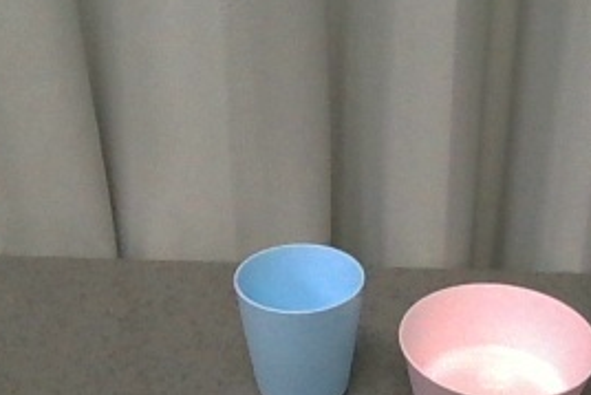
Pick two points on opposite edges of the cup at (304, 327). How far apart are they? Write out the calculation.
Physical size ≈ 6.5 cm
Opposite edges: (243, 327), (356, 327)
Apparent size = 356 - 243 = 113 px
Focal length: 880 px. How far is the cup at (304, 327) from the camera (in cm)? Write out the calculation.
Depth = focal length * physical size / apparent size = 880 * 6.5 / 113 = 50.6 cm
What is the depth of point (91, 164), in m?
0.671
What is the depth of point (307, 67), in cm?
61.9
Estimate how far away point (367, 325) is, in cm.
62.7
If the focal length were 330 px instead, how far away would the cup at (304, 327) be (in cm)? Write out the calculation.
Depth = focal length * physical size / apparent size = 330 * 6.5 / 113 = 19.0 cm
